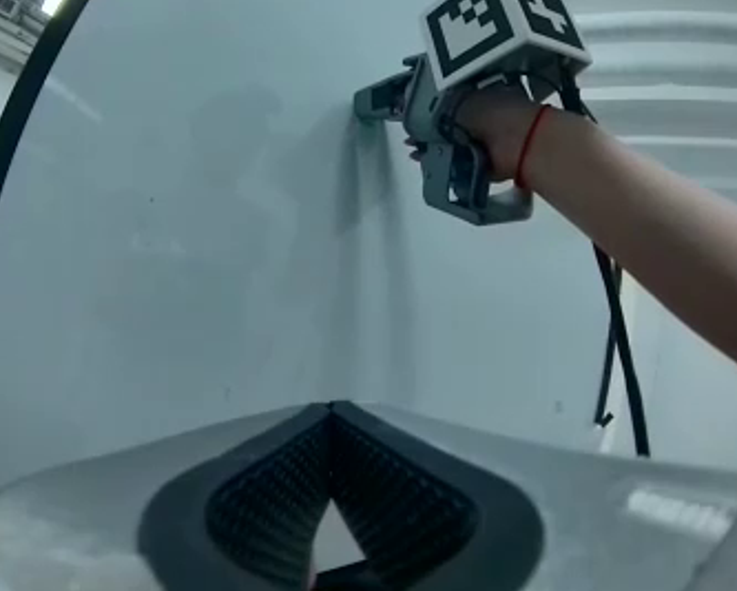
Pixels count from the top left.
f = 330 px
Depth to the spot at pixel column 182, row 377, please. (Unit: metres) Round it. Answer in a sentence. The spot at pixel column 182, row 377 is at a depth of 0.23 m.
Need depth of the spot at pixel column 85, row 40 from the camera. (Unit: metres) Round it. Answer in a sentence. The range from the camera to the spot at pixel column 85, row 40 is 0.15 m.
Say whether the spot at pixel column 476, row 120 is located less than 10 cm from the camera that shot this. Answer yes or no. No
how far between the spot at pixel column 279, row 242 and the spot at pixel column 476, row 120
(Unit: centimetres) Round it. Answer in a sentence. A straight line from the spot at pixel column 279, row 242 to the spot at pixel column 476, row 120 would be 18 cm long.
